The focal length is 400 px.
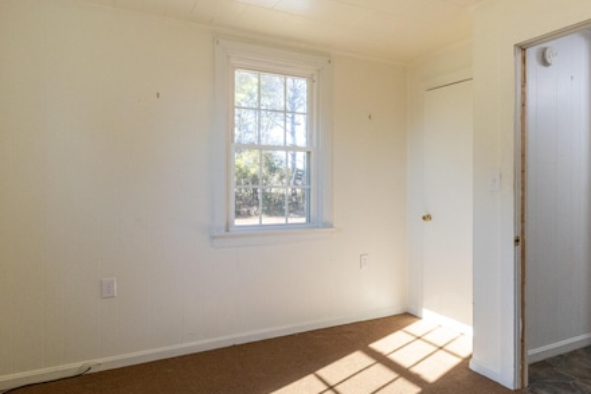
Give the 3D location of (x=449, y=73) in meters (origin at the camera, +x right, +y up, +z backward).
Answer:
(1.30, 1.04, -3.39)

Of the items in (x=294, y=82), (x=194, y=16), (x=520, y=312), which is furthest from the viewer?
(x=294, y=82)

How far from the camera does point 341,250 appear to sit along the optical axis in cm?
355

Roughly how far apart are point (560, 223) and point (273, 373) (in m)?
2.32

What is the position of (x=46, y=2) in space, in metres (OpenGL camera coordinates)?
(-1.53, 1.20, -2.55)

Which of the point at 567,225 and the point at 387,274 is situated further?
the point at 387,274

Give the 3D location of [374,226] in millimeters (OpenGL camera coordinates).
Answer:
(732, -277, -3717)

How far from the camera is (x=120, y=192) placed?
275 centimetres

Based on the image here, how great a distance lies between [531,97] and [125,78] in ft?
8.96

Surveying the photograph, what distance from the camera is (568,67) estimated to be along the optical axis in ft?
9.57

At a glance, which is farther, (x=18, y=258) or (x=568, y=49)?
(x=568, y=49)

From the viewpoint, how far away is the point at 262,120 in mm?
3272

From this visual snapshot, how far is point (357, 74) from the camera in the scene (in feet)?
11.8

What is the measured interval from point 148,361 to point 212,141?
5.29ft

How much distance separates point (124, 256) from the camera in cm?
276

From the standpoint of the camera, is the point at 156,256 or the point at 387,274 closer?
the point at 156,256

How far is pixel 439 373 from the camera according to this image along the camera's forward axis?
8.55 ft

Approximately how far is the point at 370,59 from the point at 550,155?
169cm

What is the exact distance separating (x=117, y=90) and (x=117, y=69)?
144mm

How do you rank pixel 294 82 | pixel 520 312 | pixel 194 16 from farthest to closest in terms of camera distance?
pixel 294 82 > pixel 194 16 > pixel 520 312

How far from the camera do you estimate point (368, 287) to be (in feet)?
12.1

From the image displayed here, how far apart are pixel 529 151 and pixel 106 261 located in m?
2.95

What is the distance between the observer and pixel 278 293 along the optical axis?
3.28 metres
